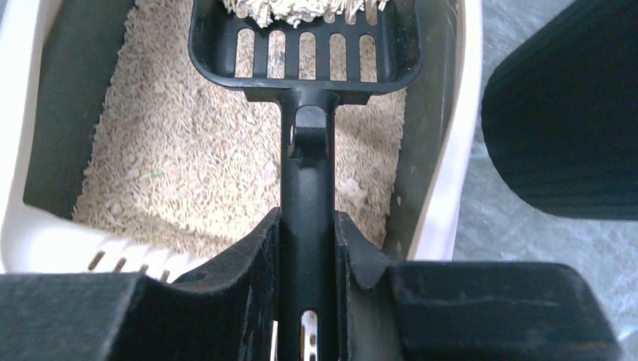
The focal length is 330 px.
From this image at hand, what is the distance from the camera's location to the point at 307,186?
0.411ft

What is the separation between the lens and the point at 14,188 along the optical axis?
6.21 inches

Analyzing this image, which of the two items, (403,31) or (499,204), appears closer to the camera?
(403,31)

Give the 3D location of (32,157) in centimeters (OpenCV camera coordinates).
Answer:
(-15.0, -1.1, 16.5)

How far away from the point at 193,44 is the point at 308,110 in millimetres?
63

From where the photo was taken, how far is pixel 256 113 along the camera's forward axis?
0.261m

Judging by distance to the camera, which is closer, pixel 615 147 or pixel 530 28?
pixel 615 147

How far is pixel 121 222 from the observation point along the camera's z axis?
22.8 centimetres

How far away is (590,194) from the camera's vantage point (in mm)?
244

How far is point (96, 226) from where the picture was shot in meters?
0.225

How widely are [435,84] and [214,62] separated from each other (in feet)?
0.566

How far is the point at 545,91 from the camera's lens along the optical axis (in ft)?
0.812

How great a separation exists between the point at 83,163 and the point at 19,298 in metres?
0.240

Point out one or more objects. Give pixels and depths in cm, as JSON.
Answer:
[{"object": "box", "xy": [460, 113], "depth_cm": 18.3}, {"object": "scoop", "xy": [307, 188], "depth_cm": 12.5}]

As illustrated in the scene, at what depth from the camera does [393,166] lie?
10.85 inches

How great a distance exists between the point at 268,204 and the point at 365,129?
10.1cm

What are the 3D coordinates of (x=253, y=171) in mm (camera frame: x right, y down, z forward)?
(-55, -5, 251)

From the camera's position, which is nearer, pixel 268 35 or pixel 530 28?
pixel 268 35
